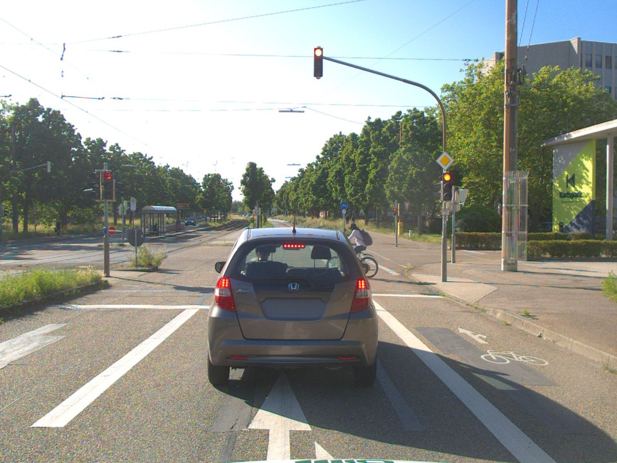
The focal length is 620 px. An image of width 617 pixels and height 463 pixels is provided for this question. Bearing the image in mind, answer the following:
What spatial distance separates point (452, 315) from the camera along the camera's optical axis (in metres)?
11.6

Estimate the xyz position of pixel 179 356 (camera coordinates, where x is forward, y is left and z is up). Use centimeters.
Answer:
(748, 154, -142)

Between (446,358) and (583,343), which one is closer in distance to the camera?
(446,358)

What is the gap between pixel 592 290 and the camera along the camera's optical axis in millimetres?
15208

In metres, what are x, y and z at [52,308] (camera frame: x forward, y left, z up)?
(11.86, 4.87, -1.39)

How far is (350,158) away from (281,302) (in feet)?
243

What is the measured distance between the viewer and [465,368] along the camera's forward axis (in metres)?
7.10

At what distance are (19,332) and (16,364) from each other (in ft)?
7.95

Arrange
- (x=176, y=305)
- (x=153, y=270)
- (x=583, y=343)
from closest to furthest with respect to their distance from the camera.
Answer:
1. (x=583, y=343)
2. (x=176, y=305)
3. (x=153, y=270)

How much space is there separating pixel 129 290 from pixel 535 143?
44.6m

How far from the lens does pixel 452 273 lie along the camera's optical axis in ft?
69.9

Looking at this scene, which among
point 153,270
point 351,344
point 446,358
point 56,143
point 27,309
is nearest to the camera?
point 351,344

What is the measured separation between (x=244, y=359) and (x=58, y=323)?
18.1ft

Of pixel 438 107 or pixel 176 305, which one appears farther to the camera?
pixel 438 107

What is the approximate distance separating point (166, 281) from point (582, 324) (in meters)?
11.5

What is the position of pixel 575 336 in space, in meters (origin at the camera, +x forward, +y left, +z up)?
(8.71, -3.74, -1.40)

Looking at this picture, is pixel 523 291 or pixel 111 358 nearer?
pixel 111 358

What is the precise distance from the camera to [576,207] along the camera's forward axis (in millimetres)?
50187

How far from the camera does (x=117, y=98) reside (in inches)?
836

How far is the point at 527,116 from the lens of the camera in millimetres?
54581

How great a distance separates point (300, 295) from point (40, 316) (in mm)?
6924

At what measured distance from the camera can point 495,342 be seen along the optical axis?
8.85 m

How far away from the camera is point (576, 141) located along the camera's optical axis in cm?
5017
